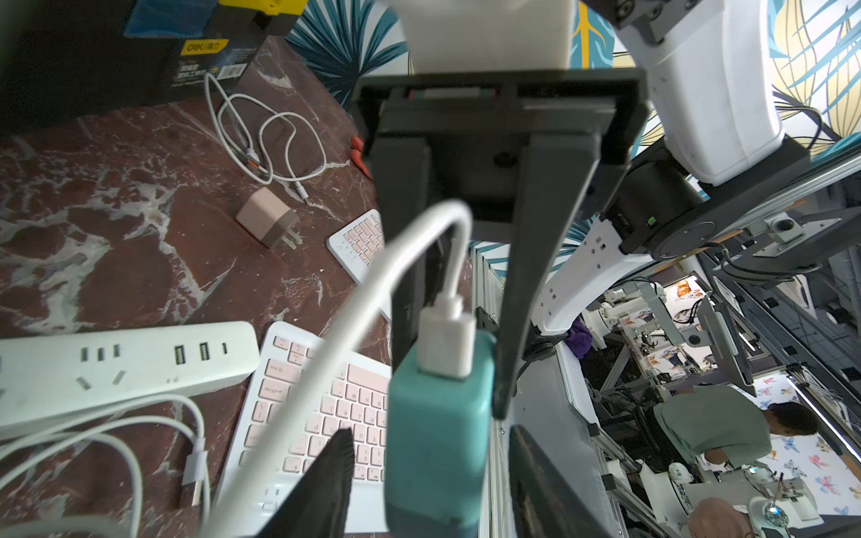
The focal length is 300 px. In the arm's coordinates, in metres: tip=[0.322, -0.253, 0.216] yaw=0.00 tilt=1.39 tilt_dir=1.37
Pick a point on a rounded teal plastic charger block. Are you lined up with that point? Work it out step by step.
Rounded teal plastic charger block: at (437, 442)
Where the gripper would land if lowered vertically: (193, 529)
Offset right in the image ≈ -0.015 m (measured parallel to the ground, though from here the point appears right of the landing spot)
Offset up in the image ≈ -0.010 m (measured parallel to the ground, though from here the point appears above the landing spot)
Image right, in the arm's axes = (cos(yaw), sin(yaw)) = (cos(0.00), sin(0.00)) = (1.000, 0.000)
Image up, in the arm's axes = (-sin(yaw), cos(yaw)) = (0.000, 1.000)
Move = offset right × image right + offset up × image up = -0.015 × (1.000, 0.000) + (-0.010) × (0.000, 1.000) = (-0.015, -0.010) m
New position = tip + move = (0.322, -0.253) + (-0.015, -0.010) = (0.307, -0.263) m
Distance to move = √((-0.015)² + (-0.010)²) = 0.018 m
Lined up (within 0.02 m)? 0.018 < 0.02, so yes
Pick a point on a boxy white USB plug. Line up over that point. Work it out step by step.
Boxy white USB plug: at (444, 345)
Where the gripper would land if lowered vertically: (193, 529)
Offset right in the image ≈ -0.025 m (measured parallel to the ground, though from here the point appears right of the landing spot)
Offset up in the image ≈ 0.006 m
Image right, in the arm's axes = (cos(yaw), sin(yaw)) = (cos(0.00), sin(0.00)) = (1.000, 0.000)
Image up, in the arm's axes = (-sin(yaw), cos(yaw)) = (0.000, 1.000)
Move = offset right × image right + offset up × image up = -0.025 × (1.000, 0.000) + 0.006 × (0.000, 1.000) = (-0.025, 0.006) m
New position = tip + move = (0.322, -0.253) + (-0.025, 0.006) = (0.297, -0.247) m
Distance to move = √((-0.025)² + 0.006²) = 0.026 m
Already lined up (within 0.02 m)? 0.026 ≥ 0.02, so no
